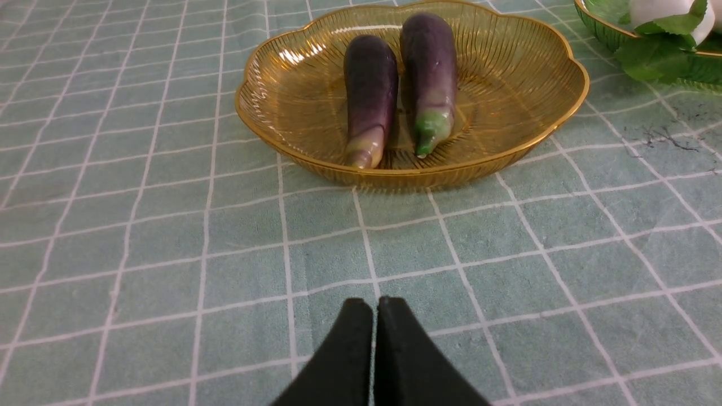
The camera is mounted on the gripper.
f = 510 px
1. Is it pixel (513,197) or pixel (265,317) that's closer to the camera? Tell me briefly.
Pixel (265,317), I think.
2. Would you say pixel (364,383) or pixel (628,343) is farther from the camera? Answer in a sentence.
Pixel (628,343) is more distant.
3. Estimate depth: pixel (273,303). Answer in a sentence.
Pixel (273,303) sits about 27.0 cm away.
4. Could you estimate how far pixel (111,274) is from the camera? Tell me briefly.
Around 29.4 cm.
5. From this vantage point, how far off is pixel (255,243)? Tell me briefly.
30.4 cm, roughly.
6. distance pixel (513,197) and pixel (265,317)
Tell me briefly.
Just about 16.6 cm.
